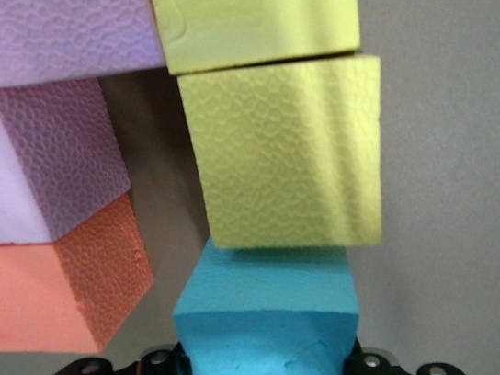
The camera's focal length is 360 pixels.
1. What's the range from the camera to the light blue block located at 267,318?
12.1 centimeters
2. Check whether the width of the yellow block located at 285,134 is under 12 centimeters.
yes
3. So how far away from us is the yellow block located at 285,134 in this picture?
10.9 centimeters
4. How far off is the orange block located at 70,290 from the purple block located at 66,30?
10.5 centimeters
